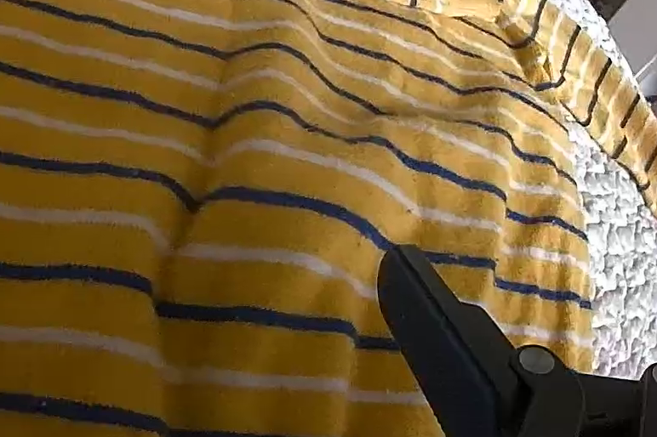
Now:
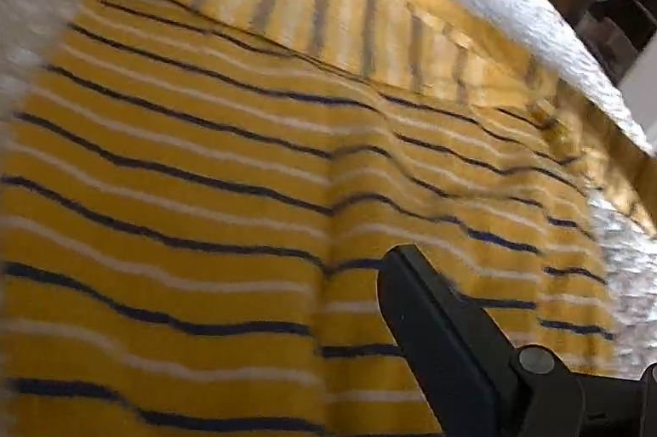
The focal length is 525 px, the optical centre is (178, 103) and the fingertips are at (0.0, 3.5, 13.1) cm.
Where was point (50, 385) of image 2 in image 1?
out of view
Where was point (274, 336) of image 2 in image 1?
[94, 286]
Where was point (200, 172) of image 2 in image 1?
[48, 71]
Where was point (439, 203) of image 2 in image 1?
[367, 121]
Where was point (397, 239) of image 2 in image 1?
[296, 166]
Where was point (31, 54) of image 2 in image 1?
out of view
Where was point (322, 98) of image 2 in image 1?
out of view
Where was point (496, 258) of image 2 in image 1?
[442, 198]
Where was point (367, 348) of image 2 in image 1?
[236, 311]
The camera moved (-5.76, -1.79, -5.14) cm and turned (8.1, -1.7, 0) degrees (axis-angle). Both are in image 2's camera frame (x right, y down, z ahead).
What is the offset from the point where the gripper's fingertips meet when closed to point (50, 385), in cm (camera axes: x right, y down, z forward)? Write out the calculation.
Same point in image 1: out of view, so can't triangulate
Estimated depth: about 15.4 cm
Right of the camera: about -4.3 cm
Down from the camera: about 9.4 cm
From the fingertips = (right, down, depth) - fingertips = (-4.3, 9.4, 15.4) - (0.0, 3.5, 13.1) = (-4.3, 5.9, 2.3) cm
Is that point where the fingertips would close? no
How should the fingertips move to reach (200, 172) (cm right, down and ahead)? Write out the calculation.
Same point in image 1: (48, 71)
Lens distortion: small
Without the rotation = (48, 71) rotated by (-8.1, 1.7, 0) degrees = (64, 145)
Parallax in x = 64 - 200 = -136 px
Pixels from centre = 64 - 178 = -114 px
Depth = (focal length * move right - pixels from centre * move ahead) / parallax = (525 * (-5.76) - (-114) * (-5.14)) / (-136) = (-3024 - 585.96) / (-136) = -3609.96 / (-136) = 26.5 cm
Right of the camera = (x - centre x) * depth / focal length = (200 - 178) * 26.5 / 525 = 1.1 cm
Down from the camera = (y - centre y) * depth / focal length = (172 - 103) * 26.5 / 525 = 3.5 cm
From the fingertips = (right, down, depth) - fingertips = (1.1, 3.5, 26.5) - (0.0, 3.5, 13.1) = (1.1, 0.0, 13.4) cm
Is that point where the fingertips would close? no
